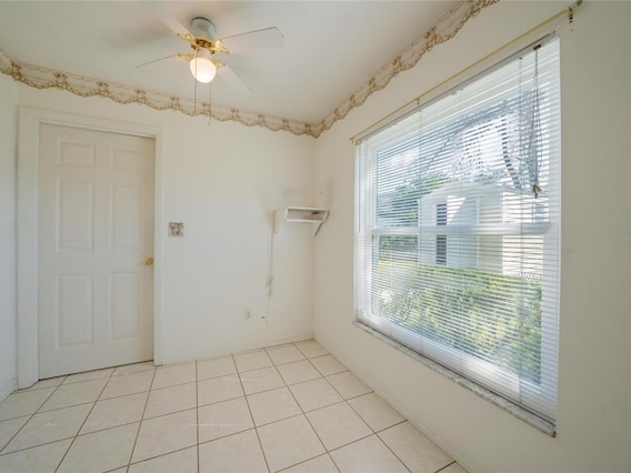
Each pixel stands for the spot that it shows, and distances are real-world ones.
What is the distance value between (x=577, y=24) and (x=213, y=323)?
2.94 metres

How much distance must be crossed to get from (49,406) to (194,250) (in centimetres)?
141

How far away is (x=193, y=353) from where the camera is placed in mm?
2296

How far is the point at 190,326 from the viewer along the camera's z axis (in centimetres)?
229

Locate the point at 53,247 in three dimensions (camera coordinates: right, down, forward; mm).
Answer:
(-2127, 86, 1918)

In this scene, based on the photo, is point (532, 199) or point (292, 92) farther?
point (292, 92)

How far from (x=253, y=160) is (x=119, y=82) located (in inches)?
49.4

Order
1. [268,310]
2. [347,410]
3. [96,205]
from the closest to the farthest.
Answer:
[347,410] < [96,205] < [268,310]

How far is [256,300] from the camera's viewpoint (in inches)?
102

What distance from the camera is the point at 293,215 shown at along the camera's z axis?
8.62ft

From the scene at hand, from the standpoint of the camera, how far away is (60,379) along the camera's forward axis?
191 cm

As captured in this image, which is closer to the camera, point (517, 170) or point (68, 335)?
point (517, 170)

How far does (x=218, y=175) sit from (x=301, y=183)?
2.88 feet

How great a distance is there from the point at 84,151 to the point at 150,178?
50 cm

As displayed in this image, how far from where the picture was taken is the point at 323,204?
264 cm

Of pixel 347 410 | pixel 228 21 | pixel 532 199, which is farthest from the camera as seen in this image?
pixel 347 410

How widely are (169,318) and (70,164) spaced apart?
1520 mm

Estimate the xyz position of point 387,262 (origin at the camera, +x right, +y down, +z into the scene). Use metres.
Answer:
(0.53, 0.20, 1.92)

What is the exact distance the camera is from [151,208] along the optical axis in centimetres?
222

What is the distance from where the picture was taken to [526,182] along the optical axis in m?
1.15

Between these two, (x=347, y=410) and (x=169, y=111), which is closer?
(x=347, y=410)

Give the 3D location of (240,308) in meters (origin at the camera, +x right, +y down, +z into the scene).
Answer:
(-0.78, 0.73, 2.51)

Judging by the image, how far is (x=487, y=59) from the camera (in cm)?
127
